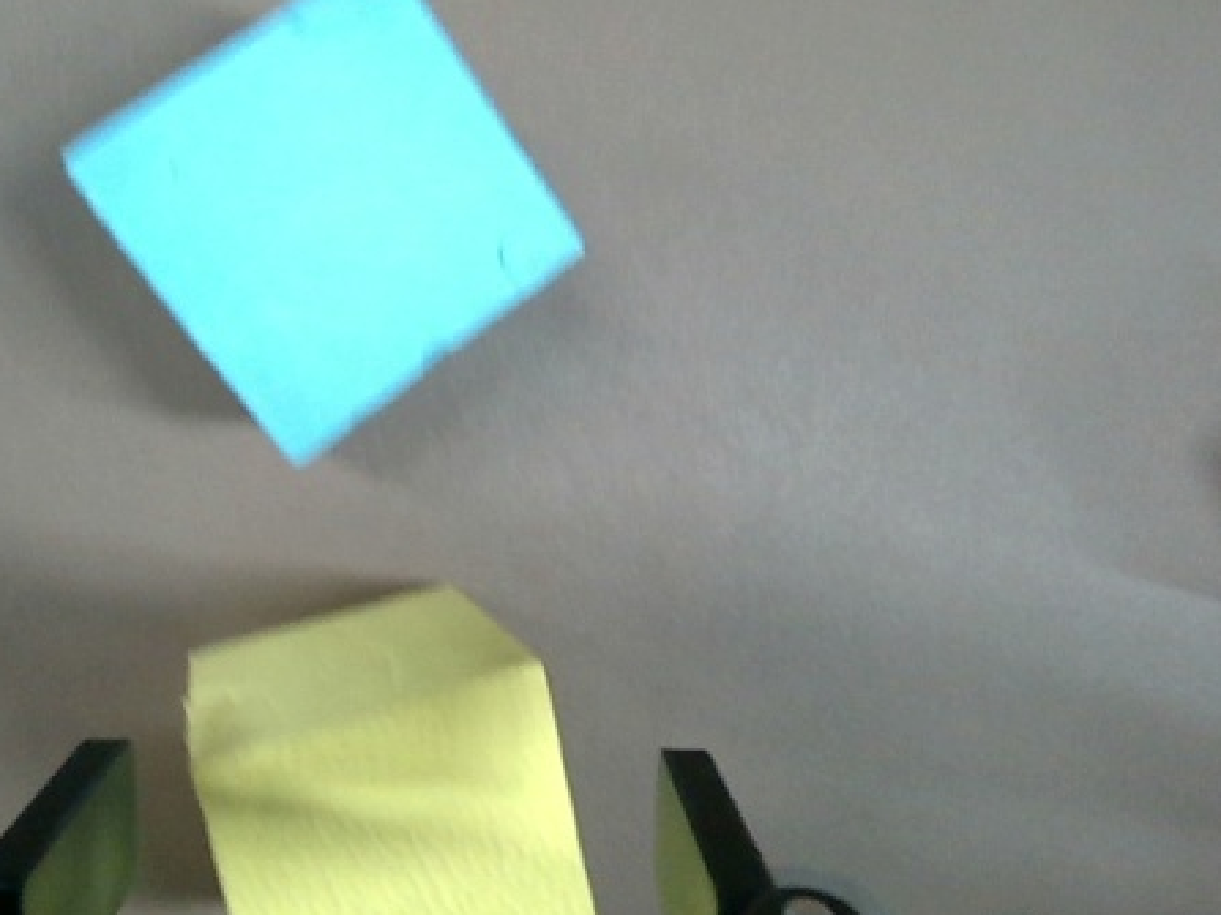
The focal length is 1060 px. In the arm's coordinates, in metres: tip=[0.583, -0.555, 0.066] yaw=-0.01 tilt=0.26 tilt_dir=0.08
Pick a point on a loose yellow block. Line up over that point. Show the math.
Loose yellow block: at (400, 839)
Going straight down, the gripper lands at: (383, 790)
Offset right in the image ≈ 0.002 m
Offset up in the image ≈ -0.009 m
Image right, in the arm's axes = (cos(yaw), sin(yaw)) = (cos(-0.01), sin(-0.01)) = (1.000, -0.010)
Image up, in the arm's axes = (-sin(yaw), cos(yaw)) = (0.010, 1.000)
Move = offset right × image right + offset up × image up = 0.002 × (1.000, -0.010) + (-0.009) × (0.010, 1.000) = (0.002, -0.009) m
Goal = tip + move = (0.583, -0.555) + (0.002, -0.009) = (0.585, -0.564) m
Length of the move = √(0.002² + (-0.009)²) = 0.009 m
Lined up to begin with (within 0.02 m)? 0.009 < 0.02, so yes
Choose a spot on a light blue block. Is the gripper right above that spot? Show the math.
Light blue block: at (326, 200)
Going straight down, the gripper lands at: (383, 790)
Offset right in the image ≈ -0.007 m
Offset up in the image ≈ 0.096 m
Image right, in the arm's axes = (cos(yaw), sin(yaw)) = (cos(-0.01), sin(-0.01)) = (1.000, -0.010)
Image up, in the arm's axes = (-sin(yaw), cos(yaw)) = (0.010, 1.000)
Move = offset right × image right + offset up × image up = -0.007 × (1.000, -0.010) + 0.096 × (0.010, 1.000) = (-0.006, 0.096) m
Goal = tip + move = (0.583, -0.555) + (-0.006, 0.096) = (0.577, -0.459) m
Length of the move = √((-0.006)² + 0.096²) = 0.096 m
Lined up (within 0.02 m)? 0.096 ≥ 0.02, so no
